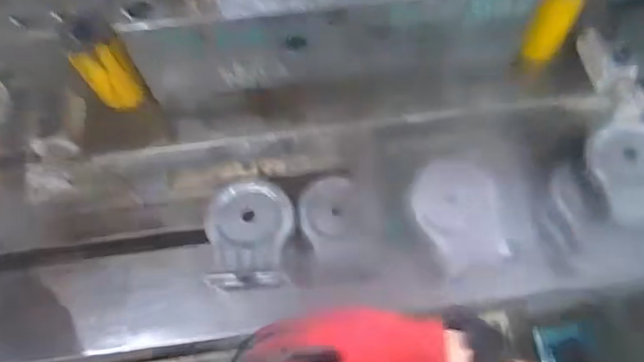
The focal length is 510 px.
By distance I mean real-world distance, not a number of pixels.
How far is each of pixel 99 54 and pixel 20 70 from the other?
28.1cm

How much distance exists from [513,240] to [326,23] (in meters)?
0.332

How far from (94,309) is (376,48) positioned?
0.439m

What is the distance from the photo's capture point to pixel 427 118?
565mm

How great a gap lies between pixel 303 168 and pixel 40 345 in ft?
1.542

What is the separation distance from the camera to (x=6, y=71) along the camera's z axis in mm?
700

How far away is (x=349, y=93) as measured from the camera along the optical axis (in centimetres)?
52.9

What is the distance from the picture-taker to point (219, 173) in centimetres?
63.7

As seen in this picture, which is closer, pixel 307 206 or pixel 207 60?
pixel 207 60

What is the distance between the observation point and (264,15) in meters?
0.446

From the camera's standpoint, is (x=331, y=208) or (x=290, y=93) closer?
(x=290, y=93)

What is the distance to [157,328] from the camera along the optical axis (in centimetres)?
61.3

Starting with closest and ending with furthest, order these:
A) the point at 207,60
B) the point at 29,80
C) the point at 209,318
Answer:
the point at 207,60 → the point at 209,318 → the point at 29,80

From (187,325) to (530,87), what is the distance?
489 mm

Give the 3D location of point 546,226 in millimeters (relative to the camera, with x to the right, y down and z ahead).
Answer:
(267, 54, 592)

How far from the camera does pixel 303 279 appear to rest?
60.0 centimetres

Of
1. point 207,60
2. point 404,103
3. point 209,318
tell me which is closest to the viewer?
point 207,60

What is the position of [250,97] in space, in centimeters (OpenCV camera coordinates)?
(-7.3, -8.6, 52.6)

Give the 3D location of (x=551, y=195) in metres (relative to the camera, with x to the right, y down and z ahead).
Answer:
(0.272, 0.017, 0.590)

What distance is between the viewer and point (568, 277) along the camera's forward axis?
1.951ft

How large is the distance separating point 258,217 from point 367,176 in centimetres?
13.4

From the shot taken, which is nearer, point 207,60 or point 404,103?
point 207,60

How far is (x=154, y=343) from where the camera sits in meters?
0.608
